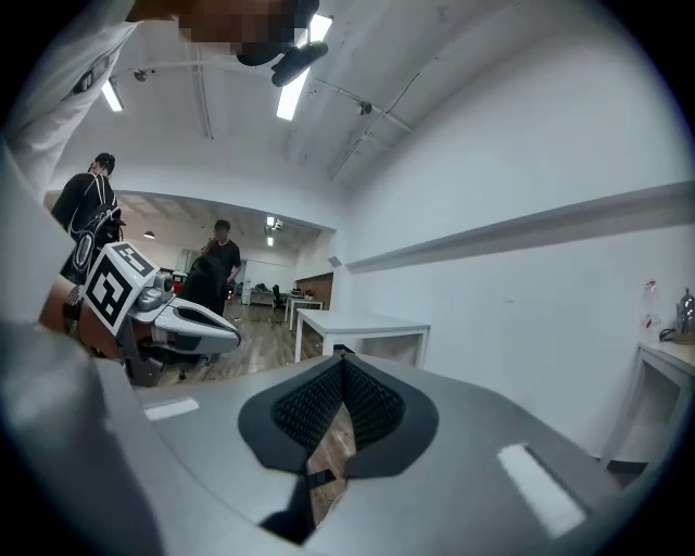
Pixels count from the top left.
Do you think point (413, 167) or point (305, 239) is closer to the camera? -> point (413, 167)
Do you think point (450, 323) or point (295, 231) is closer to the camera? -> point (450, 323)
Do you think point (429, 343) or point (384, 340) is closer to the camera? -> point (429, 343)
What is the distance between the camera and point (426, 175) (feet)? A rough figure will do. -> 5 feet
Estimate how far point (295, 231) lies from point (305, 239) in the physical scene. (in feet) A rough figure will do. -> 2 feet
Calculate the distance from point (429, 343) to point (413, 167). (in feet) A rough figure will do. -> 6 feet
